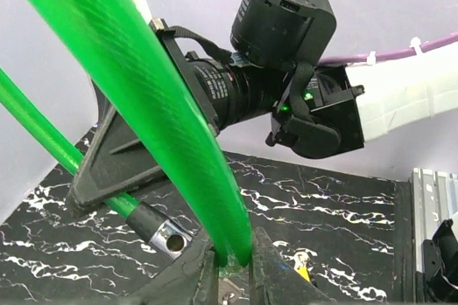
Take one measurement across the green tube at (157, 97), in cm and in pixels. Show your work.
Real size ≈ 1.2 cm
Endpoints: (126, 120), (181, 80)
Size in the image = √((181 - 126)² + (120 - 80)²) = 68 px
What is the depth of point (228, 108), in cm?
29.6
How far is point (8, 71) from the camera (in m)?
0.66
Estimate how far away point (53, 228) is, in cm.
69.6
